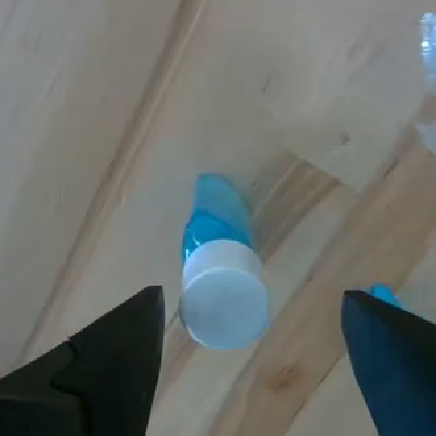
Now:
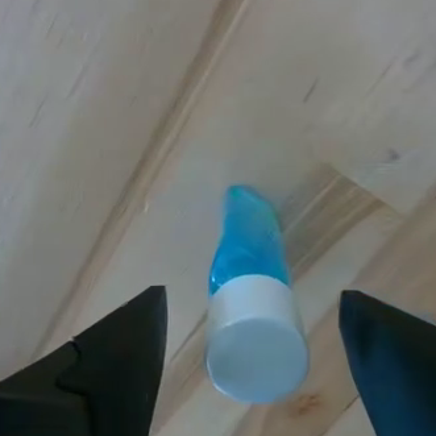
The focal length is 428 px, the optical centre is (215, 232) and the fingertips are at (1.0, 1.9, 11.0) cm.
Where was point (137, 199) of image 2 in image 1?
[114, 193]
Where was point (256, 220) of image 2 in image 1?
[224, 201]
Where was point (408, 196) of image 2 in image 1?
[361, 174]
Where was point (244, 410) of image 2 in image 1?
[229, 387]
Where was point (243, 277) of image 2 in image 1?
[211, 242]
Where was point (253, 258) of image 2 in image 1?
[221, 229]
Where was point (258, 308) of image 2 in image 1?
[225, 264]
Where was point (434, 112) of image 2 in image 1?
[376, 97]
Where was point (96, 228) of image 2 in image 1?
[78, 224]
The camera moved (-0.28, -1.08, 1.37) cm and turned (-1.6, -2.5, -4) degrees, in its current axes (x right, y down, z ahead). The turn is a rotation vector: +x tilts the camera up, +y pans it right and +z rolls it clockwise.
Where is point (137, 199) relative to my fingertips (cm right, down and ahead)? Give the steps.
Match in image 1: (114, 193)
Lens distortion: small
With the camera's turn undone = (114, 193) rotated by (1.6, 2.5, 4) degrees = (137, 175)
Parallax in y = 175 − 199 = -24 px
Pixels from centre = 175 − 232 = -57 px
Depth = (focal length × move down − pixels from centre × move ahead) ÷ parallax = (428 × (-1.08) − (-57) × 1.37) ÷ (-24) = (-462.24 − (-78.09)) ÷ (-24) = -384.15 ÷ (-24) = 16.0 cm
Right of the camera = (x − centre x) × depth ÷ focal length = (137 − 215) × 16.0 ÷ 428 = -2.9 cm
Down from the camera = (y − centre y) × depth ÷ focal length = (199 − 232) × 16.0 ÷ 428 = -1.2 cm
From the fingertips = (right, down, depth) − fingertips = (-2.9, -1.2, 16.0) − (1.0, 1.9, 11.0) = (-3.9, -3.1, 5.0) cm
Between the fingers? no
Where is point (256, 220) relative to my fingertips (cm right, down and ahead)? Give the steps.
Match in image 1: (224, 201)
Lens distortion: small
With the camera's turn undone = (224, 201) rotated by (1.6, 2.5, 4) degrees = (245, 190)
Parallax in y = 190 − 220 = -30 px
Pixels from centre = 190 − 232 = -42 px
Depth = (focal length × move down − pixels from centre × move ahead) ÷ parallax = (428 × (-1.08) − (-42) × 1.37) ÷ (-30) = (-462.24 − (-57.54)) ÷ (-30) = -404.7 ÷ (-30) = 13.5 cm
Right of the camera = (x − centre x) × depth ÷ focal length = (256 − 215) × 13.5 ÷ 428 = 1.3 cm
Down from the camera = (y − centre y) × depth ÷ focal length = (220 − 232) × 13.5 ÷ 428 = -0.4 cm
From the fingertips = (right, down, depth) − fingertips = (1.3, -0.4, 13.5) − (1.0, 1.9, 11.0) = (0.3, -2.3, 2.5) cm
Between the fingers? no
